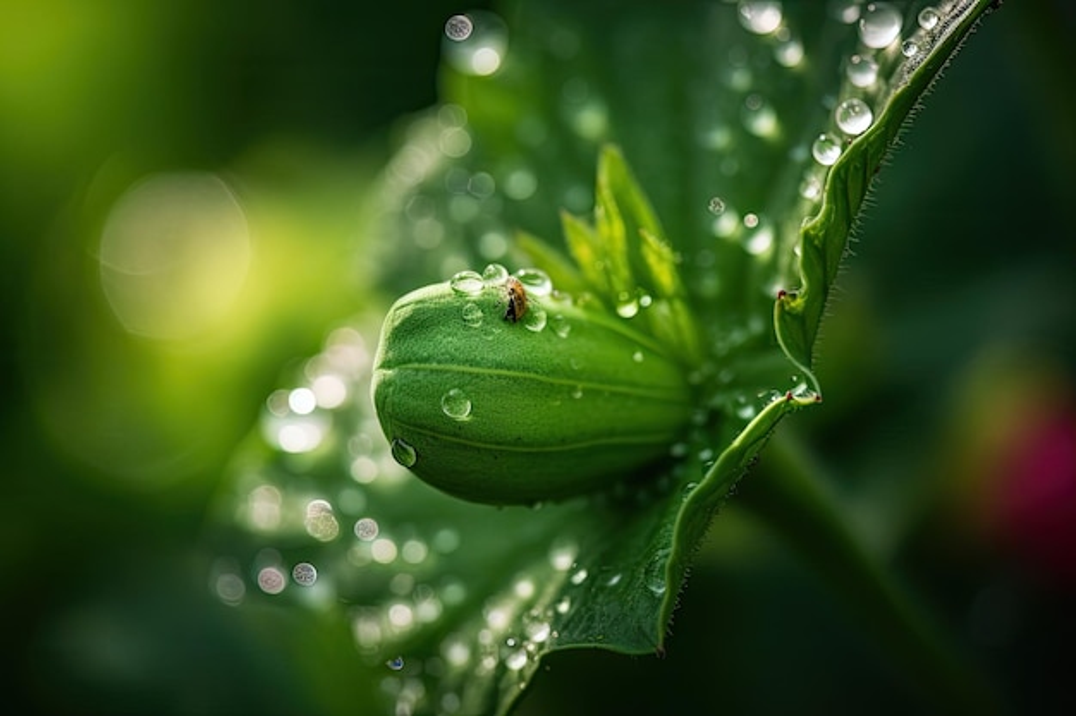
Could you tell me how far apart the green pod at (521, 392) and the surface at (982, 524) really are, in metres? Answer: 0.080 meters
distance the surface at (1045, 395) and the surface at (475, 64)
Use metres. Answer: 0.079 meters
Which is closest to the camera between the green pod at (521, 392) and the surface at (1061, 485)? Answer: The green pod at (521, 392)
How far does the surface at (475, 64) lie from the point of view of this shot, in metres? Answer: 0.232 meters
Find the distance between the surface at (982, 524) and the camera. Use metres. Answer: 0.232 meters
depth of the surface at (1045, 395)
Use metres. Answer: 0.233 meters
